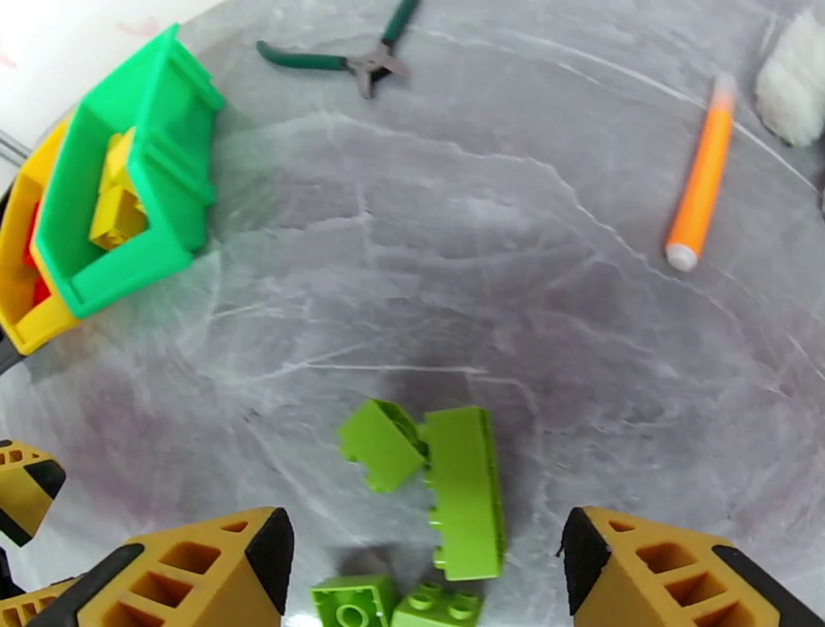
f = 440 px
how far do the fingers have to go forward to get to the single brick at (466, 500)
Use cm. 3.8
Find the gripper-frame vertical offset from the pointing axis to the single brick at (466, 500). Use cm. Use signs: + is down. 3.6
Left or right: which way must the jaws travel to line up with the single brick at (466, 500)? right
